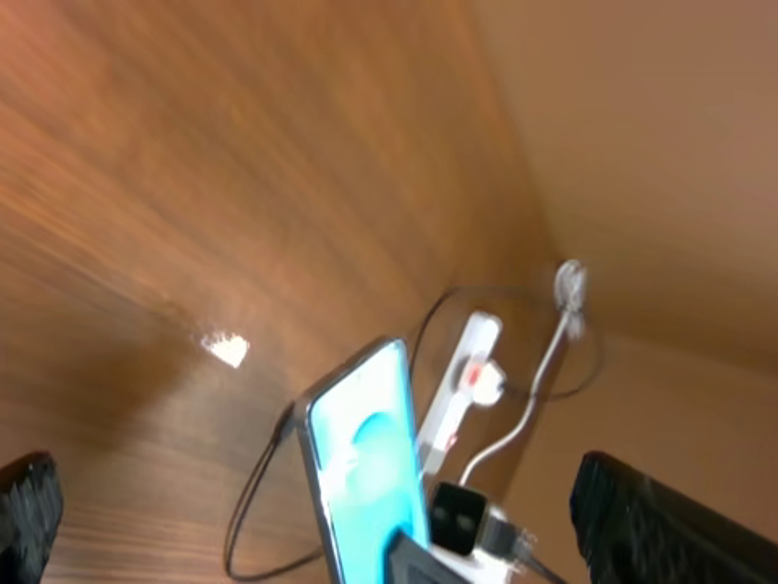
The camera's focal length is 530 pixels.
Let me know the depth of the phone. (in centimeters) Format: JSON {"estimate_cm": 21.9}
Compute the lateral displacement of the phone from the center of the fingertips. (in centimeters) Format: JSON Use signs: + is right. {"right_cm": 1.5}
